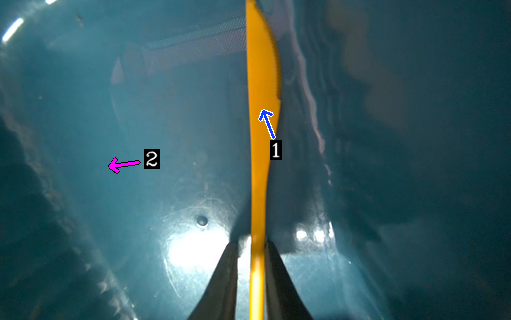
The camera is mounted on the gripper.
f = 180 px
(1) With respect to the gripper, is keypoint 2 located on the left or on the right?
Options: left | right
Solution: left
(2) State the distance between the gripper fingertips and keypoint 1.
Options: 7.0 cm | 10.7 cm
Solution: 7.0 cm
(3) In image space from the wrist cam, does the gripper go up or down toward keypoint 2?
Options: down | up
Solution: up
